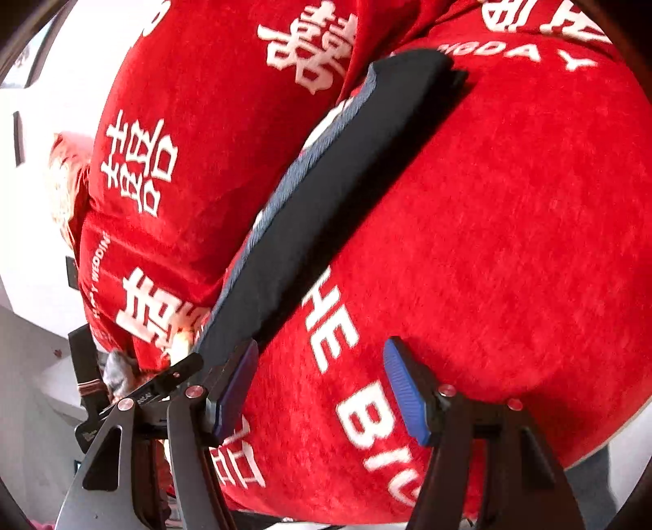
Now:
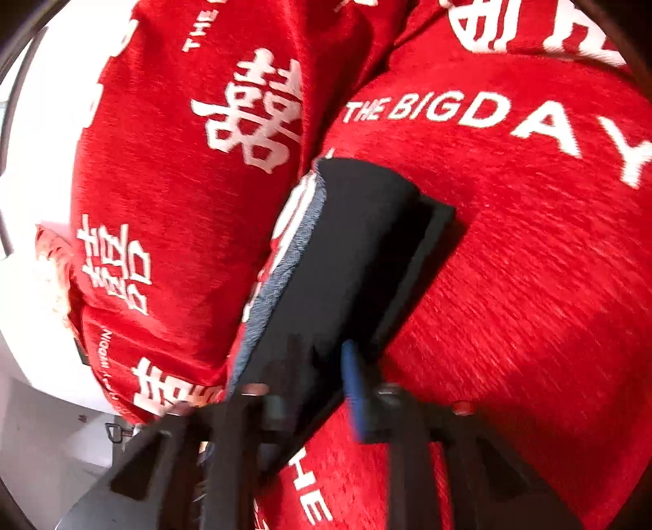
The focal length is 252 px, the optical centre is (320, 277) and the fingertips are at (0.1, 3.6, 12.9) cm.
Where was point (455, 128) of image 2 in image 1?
[471, 55]
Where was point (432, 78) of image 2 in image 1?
[460, 39]
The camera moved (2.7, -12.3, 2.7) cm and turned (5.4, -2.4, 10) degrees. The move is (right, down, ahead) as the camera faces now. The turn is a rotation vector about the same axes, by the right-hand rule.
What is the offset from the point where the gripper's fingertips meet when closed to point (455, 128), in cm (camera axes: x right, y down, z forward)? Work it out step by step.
Match in image 1: (471, 55)
Lens distortion: too large to triangulate
Depth ≈ 11.2 cm
Right of the camera ≈ 7.9 cm
Down from the camera ≈ -8.7 cm
Offset = (right, down, depth) - fingertips = (7.9, -8.7, 11.2) - (0.1, 3.6, 12.9) = (7.8, -12.3, -1.7) cm
Would closing now pinch that exact spot? no
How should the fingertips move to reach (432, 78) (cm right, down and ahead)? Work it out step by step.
Match in image 1: (460, 39)
Lens distortion: too large to triangulate
Depth ≈ 14.5 cm
Right of the camera ≈ 9.4 cm
Down from the camera ≈ -16.7 cm
Offset = (right, down, depth) - fingertips = (9.4, -16.7, 14.5) - (0.1, 3.6, 12.9) = (9.3, -20.3, 1.6) cm
Would closing now pinch that exact spot? no
